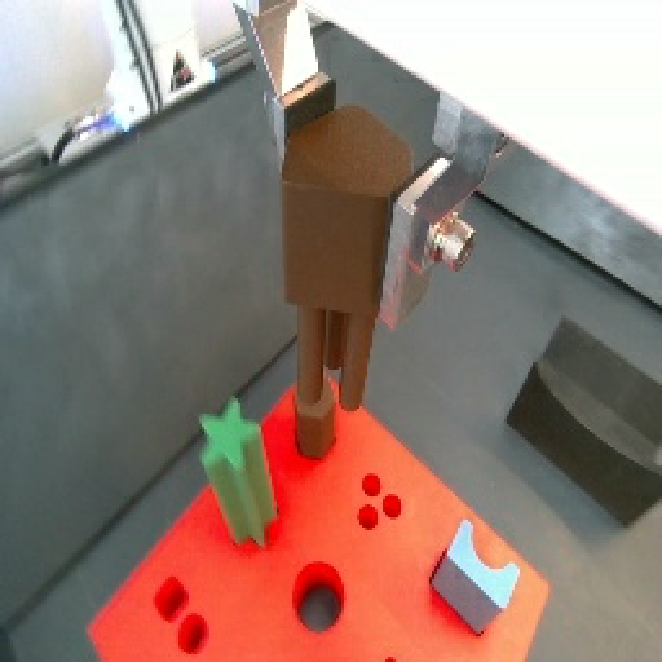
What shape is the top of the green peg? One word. Star
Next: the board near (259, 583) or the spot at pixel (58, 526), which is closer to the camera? the board near (259, 583)
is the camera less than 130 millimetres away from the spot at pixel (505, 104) yes
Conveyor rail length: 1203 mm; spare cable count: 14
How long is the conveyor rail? The conveyor rail is 1203 mm long.
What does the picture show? A gripper holds a brown three-pronged piece above a red board with holes, where a green star-shaped peg, a blue notched block and a small brown peg sit, with a dark curved block off to the right.
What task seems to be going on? A gripper seems to be inserting a pronged brown piece into matching holes in a board.
